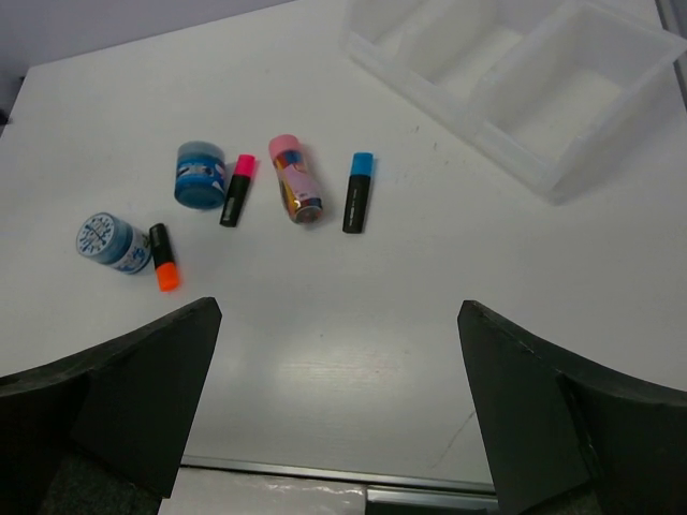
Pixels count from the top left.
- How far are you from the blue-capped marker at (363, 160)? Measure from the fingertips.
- 399 mm
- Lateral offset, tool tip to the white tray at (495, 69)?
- 154 mm to the right
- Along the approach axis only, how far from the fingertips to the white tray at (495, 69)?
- 354 mm
